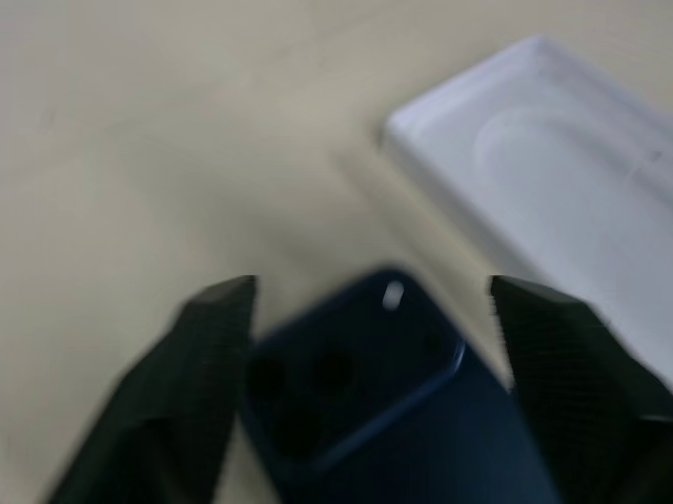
[INFO] the phone located at (379, 399) depth (from camera): 13 cm
[INFO] which nearer the point at (333, 186) vs the point at (544, 320): the point at (544, 320)
[INFO] farther one between the point at (315, 171) and the point at (362, 298): the point at (315, 171)
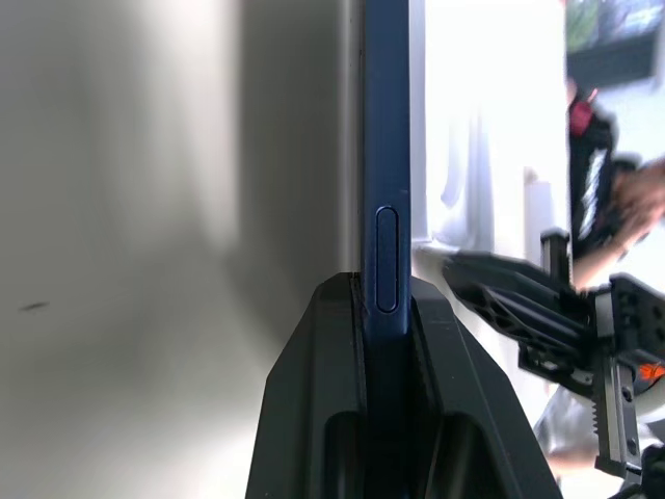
[INFO] the phone located at (387, 124) depth (from camera): 7 cm
[INFO] which nearer the point at (267, 69) vs the point at (83, 430): the point at (83, 430)
[INFO] farther one between the point at (201, 225) and the point at (398, 228): the point at (201, 225)
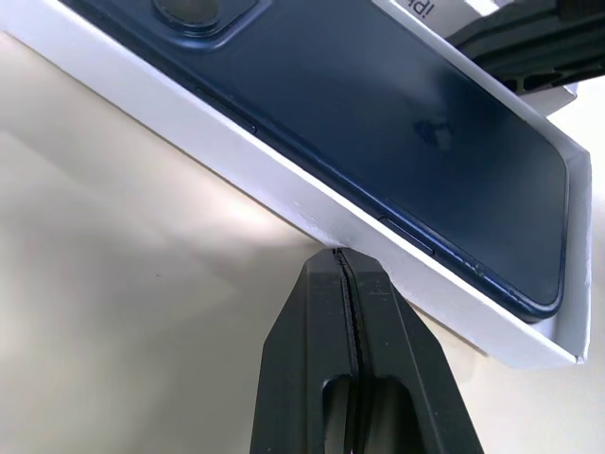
[INFO] the point at (138, 268) depth (from camera): 9 cm
[INFO] which nearer the point at (552, 174) vs the point at (299, 127): the point at (299, 127)
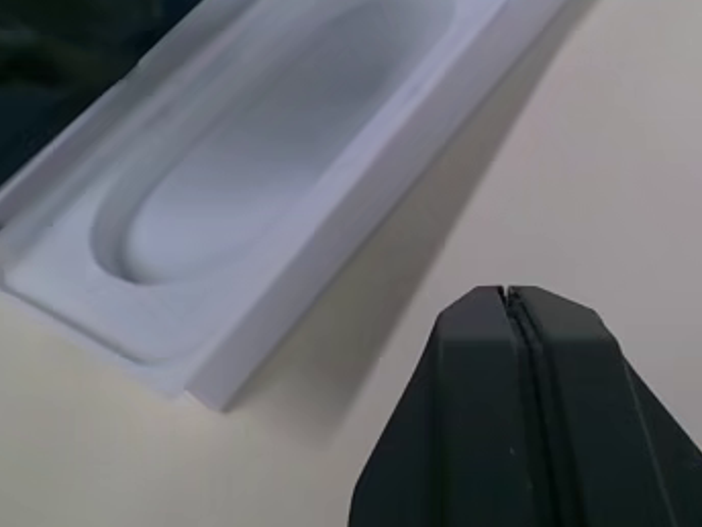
[INFO] the point at (572, 131) depth (from camera): 20 cm
